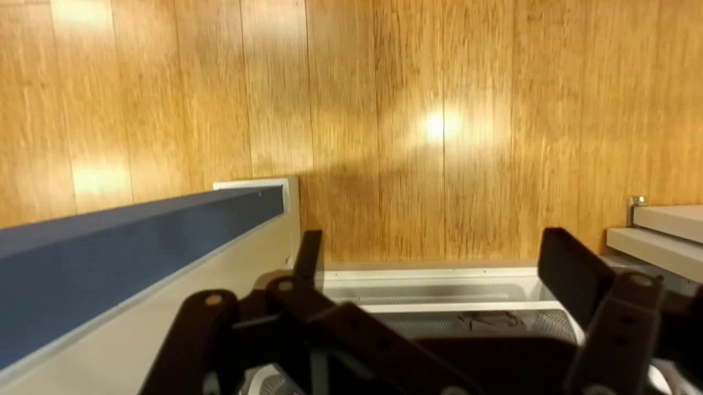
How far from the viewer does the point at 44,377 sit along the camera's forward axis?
0.213 m

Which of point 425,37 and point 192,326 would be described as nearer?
point 192,326

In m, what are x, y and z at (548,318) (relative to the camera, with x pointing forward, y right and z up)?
(0.618, 0.299, -0.181)

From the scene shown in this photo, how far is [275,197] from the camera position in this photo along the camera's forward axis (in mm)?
705

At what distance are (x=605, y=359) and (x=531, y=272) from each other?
0.759 metres

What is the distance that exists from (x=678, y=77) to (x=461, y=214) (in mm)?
484

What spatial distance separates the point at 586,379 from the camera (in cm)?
7.2

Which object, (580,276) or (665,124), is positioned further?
(665,124)

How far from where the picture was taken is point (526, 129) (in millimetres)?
813

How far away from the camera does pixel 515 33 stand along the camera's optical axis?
792 mm

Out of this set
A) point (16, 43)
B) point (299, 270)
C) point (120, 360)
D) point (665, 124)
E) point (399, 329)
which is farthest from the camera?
point (16, 43)

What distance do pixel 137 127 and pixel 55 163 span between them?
21.7 centimetres

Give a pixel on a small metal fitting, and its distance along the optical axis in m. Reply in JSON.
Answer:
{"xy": [637, 202], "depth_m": 0.813}

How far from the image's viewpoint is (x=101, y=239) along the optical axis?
0.896ft

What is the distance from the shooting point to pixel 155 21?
2.814ft

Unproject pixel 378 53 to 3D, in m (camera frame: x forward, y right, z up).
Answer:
(0.822, 0.050, 0.301)

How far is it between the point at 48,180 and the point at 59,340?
88.3 centimetres

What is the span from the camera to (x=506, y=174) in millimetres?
828
